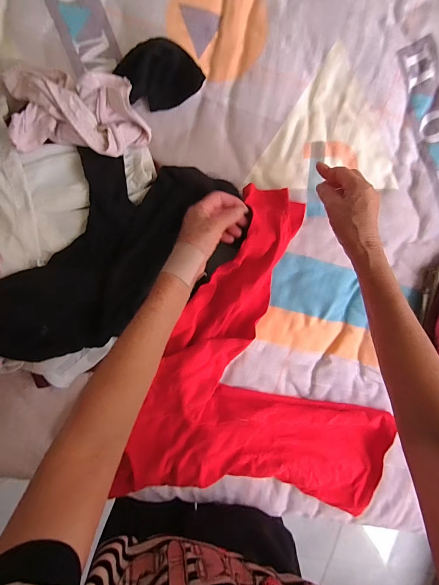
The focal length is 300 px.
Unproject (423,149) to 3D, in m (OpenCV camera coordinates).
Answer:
(0.335, -0.235, 0.470)

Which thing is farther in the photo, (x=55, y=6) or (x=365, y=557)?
(x=365, y=557)

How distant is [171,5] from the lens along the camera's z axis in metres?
0.402

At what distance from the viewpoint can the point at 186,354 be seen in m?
0.475

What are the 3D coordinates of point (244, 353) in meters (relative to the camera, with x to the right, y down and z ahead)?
(0.044, 0.102, 0.513)

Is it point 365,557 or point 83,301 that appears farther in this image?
point 365,557

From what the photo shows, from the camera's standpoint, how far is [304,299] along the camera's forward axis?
1.634 ft

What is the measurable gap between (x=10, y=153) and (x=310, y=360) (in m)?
0.540

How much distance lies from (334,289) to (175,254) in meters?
0.284

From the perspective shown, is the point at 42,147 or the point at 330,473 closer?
the point at 42,147

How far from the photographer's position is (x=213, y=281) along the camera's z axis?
453mm

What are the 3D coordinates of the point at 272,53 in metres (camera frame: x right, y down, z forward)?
(0.077, -0.350, 0.421)

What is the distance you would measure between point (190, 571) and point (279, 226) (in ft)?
1.240

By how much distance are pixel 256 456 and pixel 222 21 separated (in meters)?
0.671

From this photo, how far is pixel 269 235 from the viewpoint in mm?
424

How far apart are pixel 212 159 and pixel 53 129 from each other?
0.702ft

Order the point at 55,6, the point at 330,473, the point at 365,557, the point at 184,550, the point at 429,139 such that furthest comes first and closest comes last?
the point at 365,557 → the point at 330,473 → the point at 429,139 → the point at 55,6 → the point at 184,550

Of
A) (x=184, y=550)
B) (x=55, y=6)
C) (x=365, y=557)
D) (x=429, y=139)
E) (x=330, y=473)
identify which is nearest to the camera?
(x=184, y=550)

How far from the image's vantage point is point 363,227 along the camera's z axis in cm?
32.5

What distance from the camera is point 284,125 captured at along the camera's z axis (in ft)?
1.457

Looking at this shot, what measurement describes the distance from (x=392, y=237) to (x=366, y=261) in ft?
0.697

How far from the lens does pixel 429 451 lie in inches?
10.29

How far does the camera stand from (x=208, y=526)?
590mm
